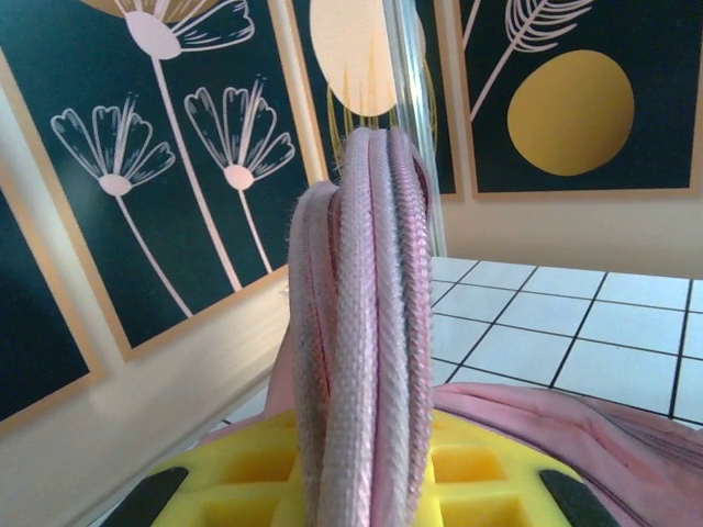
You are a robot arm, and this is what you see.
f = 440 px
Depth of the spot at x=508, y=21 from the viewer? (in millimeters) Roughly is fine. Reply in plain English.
The camera is separated from the spot at x=508, y=21 by 661 millimetres.
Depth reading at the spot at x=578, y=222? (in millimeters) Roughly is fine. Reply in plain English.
Along the camera's viewing axis, the spot at x=578, y=222 is 699 millimetres out.
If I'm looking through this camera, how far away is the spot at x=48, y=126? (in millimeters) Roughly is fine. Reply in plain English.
The spot at x=48, y=126 is at a depth of 383 millimetres.
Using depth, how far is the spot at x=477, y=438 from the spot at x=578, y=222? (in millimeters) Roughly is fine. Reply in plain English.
Between the spot at x=477, y=438 and the spot at x=578, y=222, the distance is 723 millimetres.
